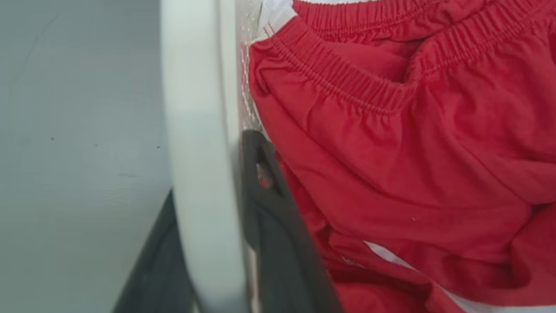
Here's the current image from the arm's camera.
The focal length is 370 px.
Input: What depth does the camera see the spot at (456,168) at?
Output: 177 millimeters
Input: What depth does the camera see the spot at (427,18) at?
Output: 179 millimeters
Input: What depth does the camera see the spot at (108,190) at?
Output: 215 millimeters
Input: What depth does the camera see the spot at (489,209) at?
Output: 190 millimeters
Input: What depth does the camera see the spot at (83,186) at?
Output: 213 millimeters
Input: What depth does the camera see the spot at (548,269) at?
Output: 188 millimeters
